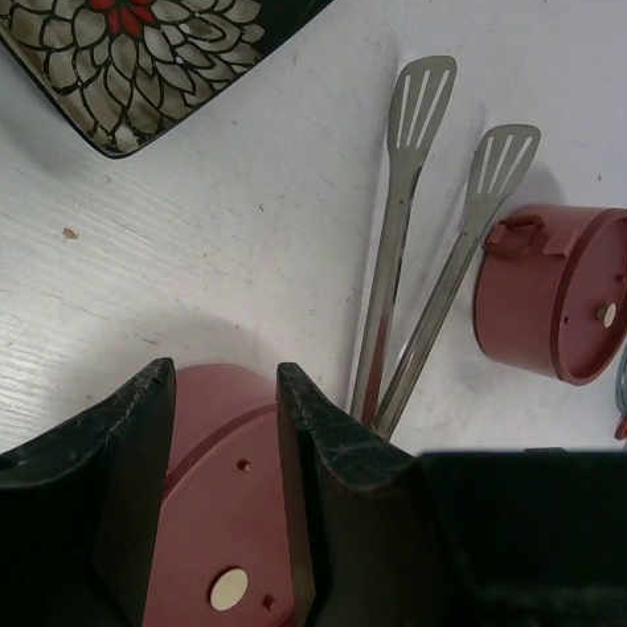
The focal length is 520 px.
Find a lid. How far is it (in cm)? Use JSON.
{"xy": [601, 286], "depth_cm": 42.5}
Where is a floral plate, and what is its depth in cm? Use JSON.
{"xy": [125, 61], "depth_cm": 21.6}
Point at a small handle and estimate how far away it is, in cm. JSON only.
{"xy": [527, 220], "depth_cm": 40.1}
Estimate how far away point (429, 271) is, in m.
0.388
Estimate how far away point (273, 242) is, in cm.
29.8
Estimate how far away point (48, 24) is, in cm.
19.4
